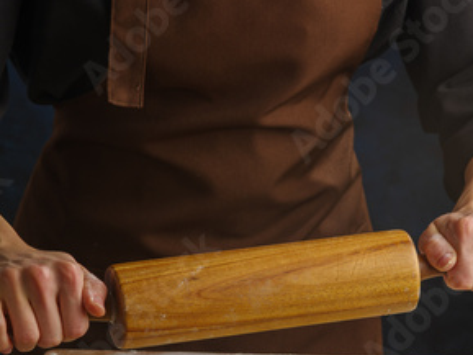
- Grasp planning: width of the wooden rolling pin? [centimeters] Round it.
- Around 6 centimetres across.
